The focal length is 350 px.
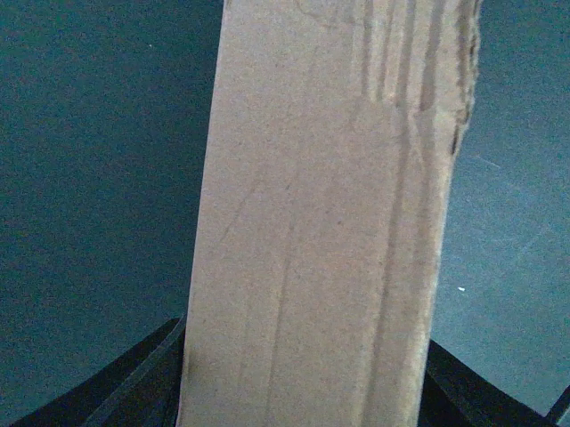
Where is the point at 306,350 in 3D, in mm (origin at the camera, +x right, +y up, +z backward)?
(4, -23, -60)

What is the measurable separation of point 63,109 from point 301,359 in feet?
0.578

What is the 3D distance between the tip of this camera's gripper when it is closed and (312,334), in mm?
38

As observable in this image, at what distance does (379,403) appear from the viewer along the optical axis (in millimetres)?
58

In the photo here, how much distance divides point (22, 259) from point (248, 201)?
0.553 feet

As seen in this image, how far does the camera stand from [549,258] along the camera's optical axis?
0.519 feet

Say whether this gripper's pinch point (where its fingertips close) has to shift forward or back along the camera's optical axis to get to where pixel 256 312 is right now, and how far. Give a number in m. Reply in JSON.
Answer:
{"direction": "back", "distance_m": 0.032}

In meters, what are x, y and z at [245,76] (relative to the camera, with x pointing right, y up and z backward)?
(-0.007, 0.026, -0.064)

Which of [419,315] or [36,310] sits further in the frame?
[36,310]

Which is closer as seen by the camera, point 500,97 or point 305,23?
point 305,23

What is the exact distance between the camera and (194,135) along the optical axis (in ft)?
0.550

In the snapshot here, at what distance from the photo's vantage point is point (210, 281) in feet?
0.221

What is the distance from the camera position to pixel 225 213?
66 mm

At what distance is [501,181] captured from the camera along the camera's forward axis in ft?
0.521

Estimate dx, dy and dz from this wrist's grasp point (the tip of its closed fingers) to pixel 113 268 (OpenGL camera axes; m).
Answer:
(-0.085, 0.007, -0.075)

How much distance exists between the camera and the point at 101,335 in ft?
0.564

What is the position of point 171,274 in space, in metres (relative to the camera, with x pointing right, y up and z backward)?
(-0.055, -0.028, -0.169)

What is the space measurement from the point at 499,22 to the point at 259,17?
149 millimetres

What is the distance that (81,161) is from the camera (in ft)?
0.562

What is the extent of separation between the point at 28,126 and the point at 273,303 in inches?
7.01

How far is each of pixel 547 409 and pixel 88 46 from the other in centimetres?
27.8

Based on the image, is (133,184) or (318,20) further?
(133,184)

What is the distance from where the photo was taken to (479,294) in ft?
0.526

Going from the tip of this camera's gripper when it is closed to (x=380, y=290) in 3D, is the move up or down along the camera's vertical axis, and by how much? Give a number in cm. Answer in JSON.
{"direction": "up", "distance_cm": 2.1}
